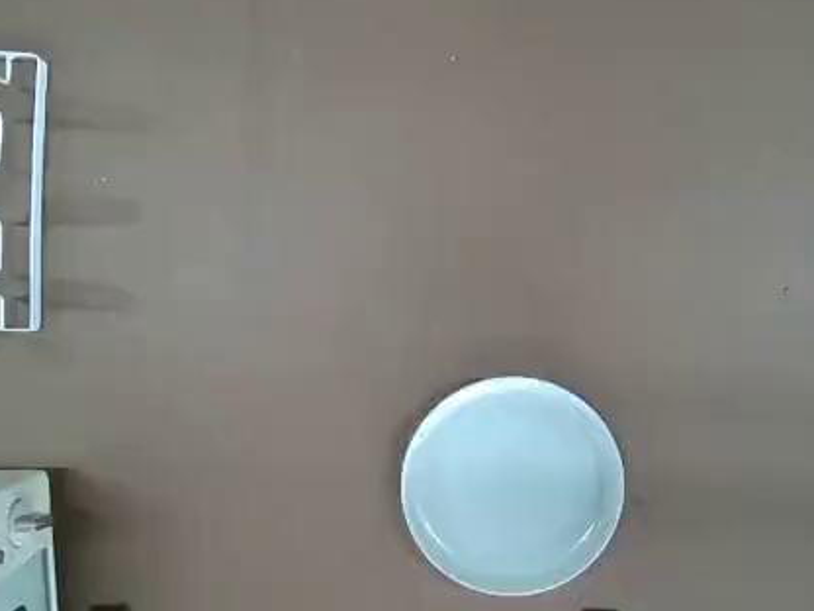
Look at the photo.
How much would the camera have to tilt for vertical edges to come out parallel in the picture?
89°
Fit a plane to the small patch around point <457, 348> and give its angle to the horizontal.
0°
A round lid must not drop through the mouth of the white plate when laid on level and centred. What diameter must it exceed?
0.17 m
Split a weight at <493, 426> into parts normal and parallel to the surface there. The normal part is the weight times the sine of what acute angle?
87°
